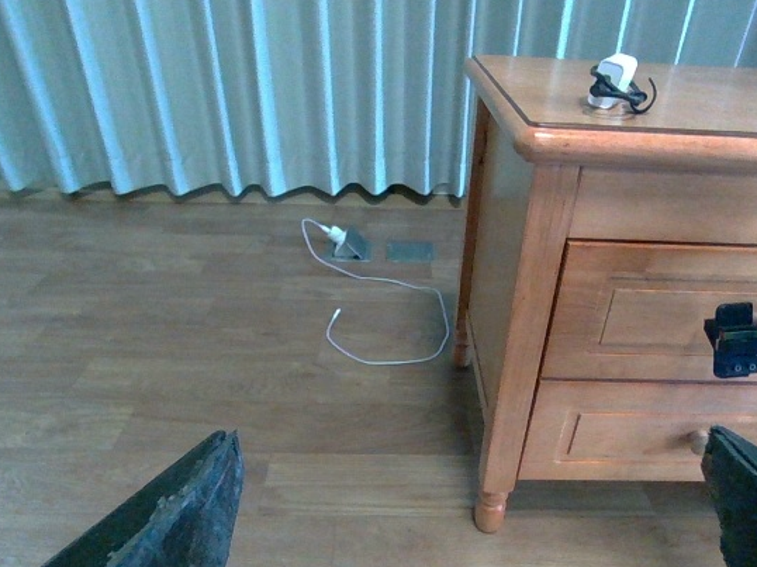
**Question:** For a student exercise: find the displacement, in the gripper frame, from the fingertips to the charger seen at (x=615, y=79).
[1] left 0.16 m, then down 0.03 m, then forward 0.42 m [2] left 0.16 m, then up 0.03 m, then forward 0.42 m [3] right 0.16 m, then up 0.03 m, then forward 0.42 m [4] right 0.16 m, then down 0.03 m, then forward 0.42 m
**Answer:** [3] right 0.16 m, then up 0.03 m, then forward 0.42 m

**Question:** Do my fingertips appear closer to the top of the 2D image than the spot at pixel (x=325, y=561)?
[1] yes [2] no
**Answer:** [1] yes

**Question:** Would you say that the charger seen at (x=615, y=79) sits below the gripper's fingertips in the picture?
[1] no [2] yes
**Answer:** [1] no

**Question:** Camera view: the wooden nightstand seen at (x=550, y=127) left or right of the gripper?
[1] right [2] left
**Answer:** [1] right

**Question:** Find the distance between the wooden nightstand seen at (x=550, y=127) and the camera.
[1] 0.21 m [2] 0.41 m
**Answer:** [2] 0.41 m

